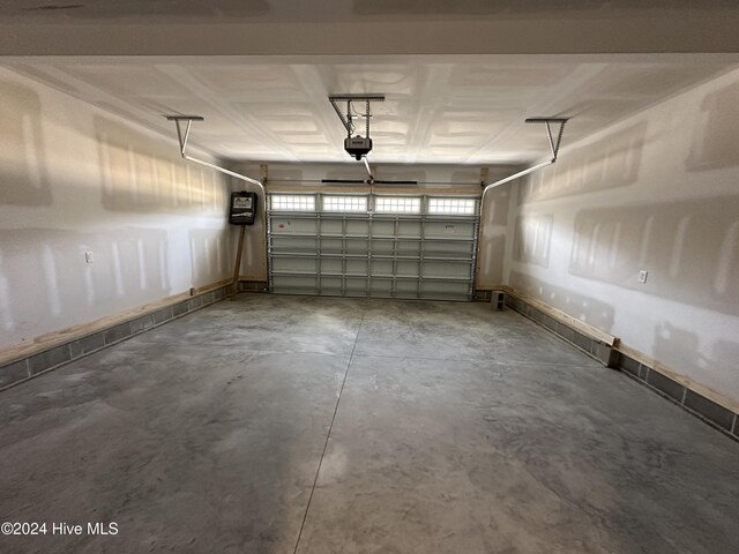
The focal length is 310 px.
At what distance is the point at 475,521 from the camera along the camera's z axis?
155cm

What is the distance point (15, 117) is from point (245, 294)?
4.58 m

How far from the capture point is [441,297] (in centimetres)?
693

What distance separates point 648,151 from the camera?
121 inches

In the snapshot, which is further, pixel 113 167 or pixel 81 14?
pixel 113 167

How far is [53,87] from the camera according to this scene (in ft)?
9.68

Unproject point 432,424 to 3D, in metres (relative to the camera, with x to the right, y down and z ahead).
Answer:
(0.48, 1.12, 2.35)

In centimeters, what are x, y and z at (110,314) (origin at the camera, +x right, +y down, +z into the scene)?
(-311, 45, 372)

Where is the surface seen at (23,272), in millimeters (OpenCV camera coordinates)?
(-3115, -36, 2793)

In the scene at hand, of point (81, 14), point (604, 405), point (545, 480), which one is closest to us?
point (81, 14)

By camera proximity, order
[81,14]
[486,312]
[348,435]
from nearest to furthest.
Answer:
1. [81,14]
2. [348,435]
3. [486,312]

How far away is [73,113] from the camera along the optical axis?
3170 mm

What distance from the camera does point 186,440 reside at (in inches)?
82.4

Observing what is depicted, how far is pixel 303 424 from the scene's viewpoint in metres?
2.31

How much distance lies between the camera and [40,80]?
2.80m

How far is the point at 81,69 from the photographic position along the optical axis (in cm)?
259

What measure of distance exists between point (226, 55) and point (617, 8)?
1914 mm

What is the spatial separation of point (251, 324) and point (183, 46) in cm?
378

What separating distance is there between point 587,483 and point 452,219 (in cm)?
548

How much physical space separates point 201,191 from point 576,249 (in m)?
6.14

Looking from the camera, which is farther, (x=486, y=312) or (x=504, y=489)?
(x=486, y=312)

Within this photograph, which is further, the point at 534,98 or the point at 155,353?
the point at 155,353

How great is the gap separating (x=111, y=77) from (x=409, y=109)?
2.76 meters
